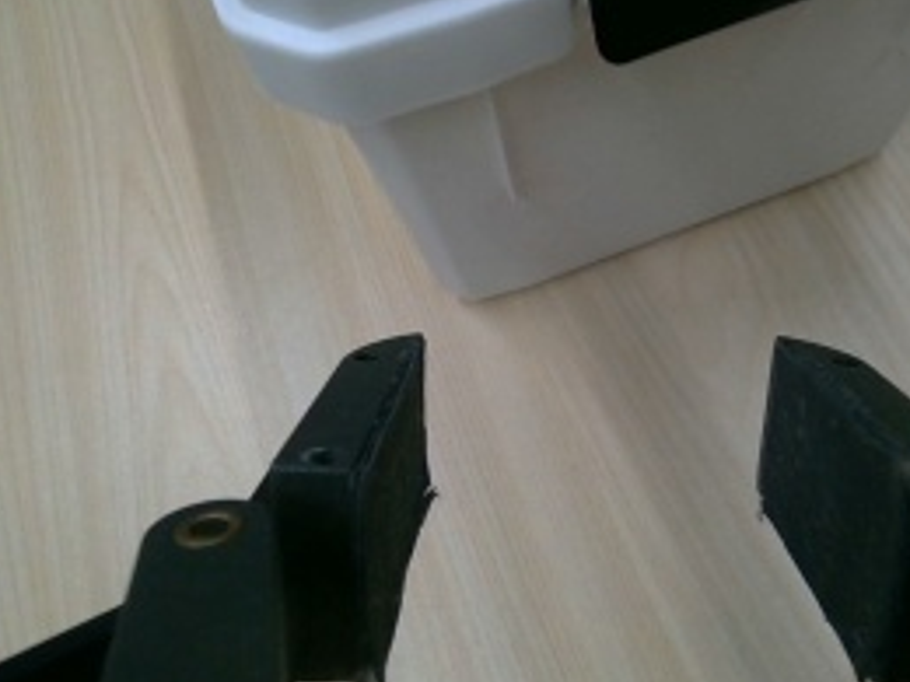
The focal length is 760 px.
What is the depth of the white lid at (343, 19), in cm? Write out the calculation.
Actual span ≈ 5.6 cm
Edge pixels: (222, 19), (568, 19)
Span in pixels = 568 − 222 = 346 px
Depth = focal length × actual span ÷ span in pixels = 760 × 5.6 ÷ 346 = 12.3 cm
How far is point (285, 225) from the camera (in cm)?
26.9
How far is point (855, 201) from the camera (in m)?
0.249
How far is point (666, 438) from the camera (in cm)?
22.9
